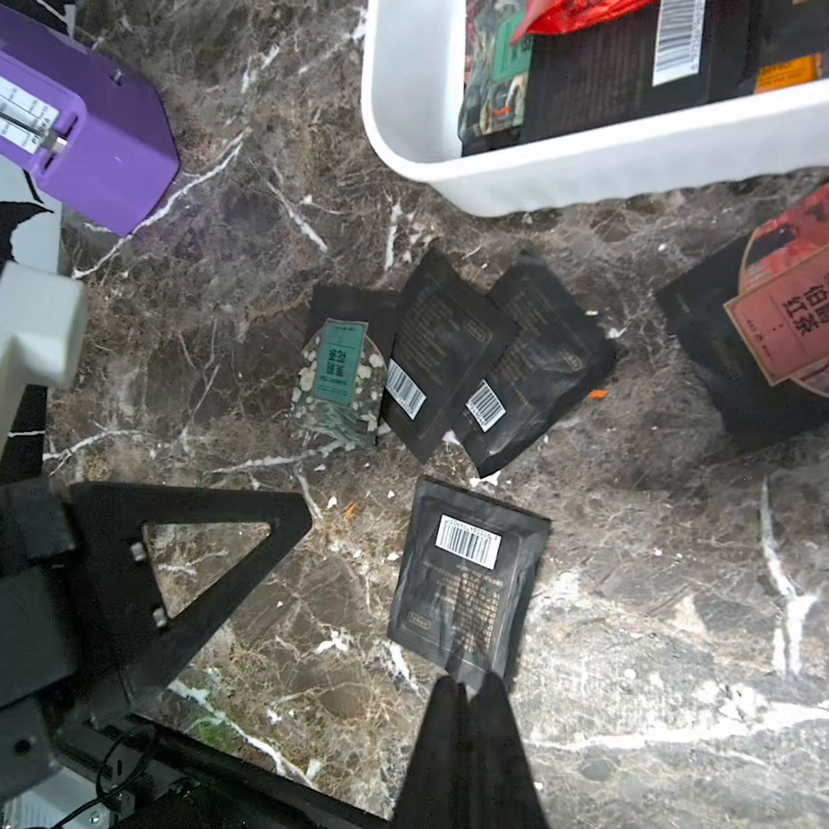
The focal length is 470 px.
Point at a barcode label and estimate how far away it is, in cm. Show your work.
Position in the image: (461, 539)
Edges: (438, 529), (497, 553)
Apparent size = √((497 − 438)² + (553 − 529)²) = 64 px
Physical size ≈ 3.5 cm
Depth = focal length × physical size ÷ apparent size = 470 × 3.5 ÷ 64 = 25.7 cm
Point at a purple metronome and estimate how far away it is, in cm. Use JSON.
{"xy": [51, 105], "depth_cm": 33.6}
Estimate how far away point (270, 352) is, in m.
0.33
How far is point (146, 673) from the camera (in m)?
0.14
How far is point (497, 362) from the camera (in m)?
0.25
